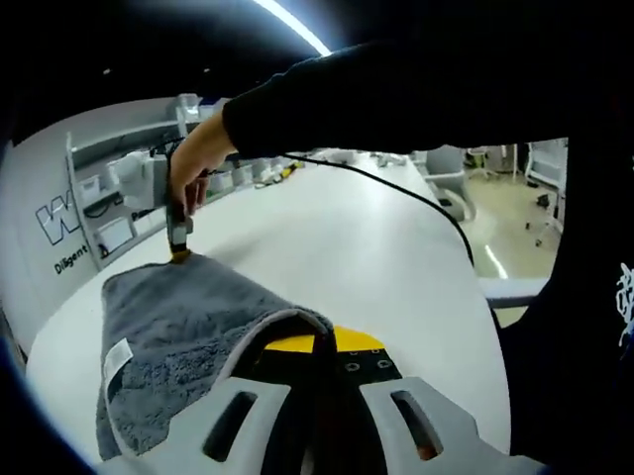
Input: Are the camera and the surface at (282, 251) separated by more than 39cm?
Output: No.
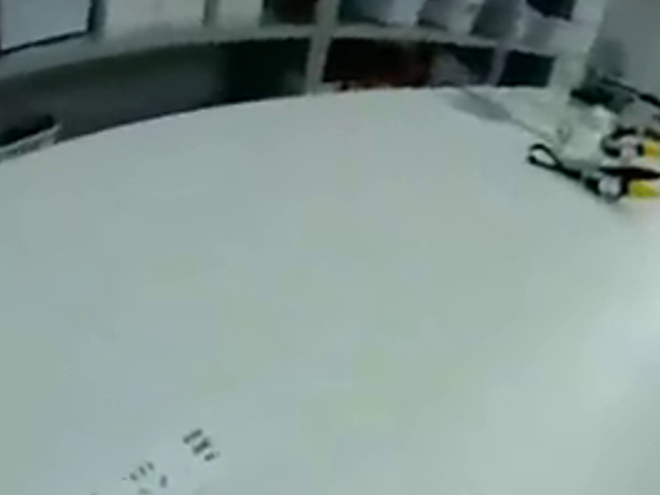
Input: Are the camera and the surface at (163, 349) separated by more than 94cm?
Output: No.
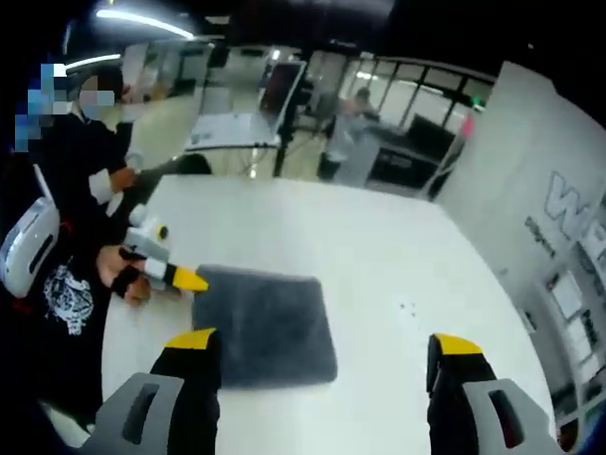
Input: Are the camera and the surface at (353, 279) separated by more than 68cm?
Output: No.
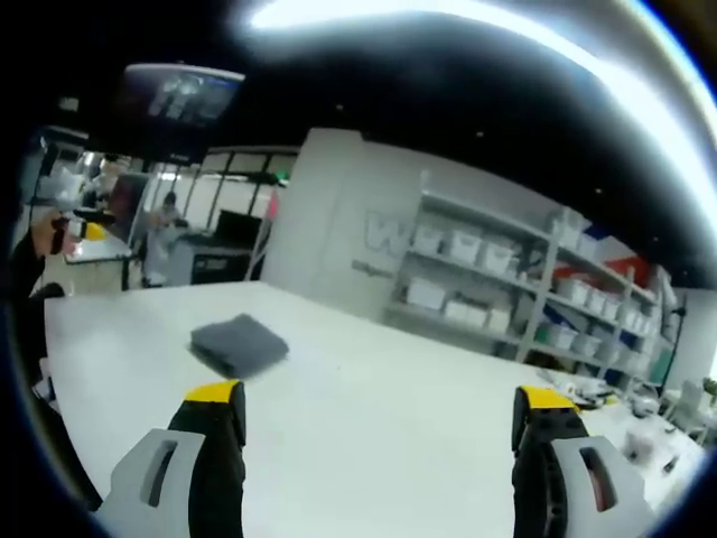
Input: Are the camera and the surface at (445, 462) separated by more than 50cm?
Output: No.
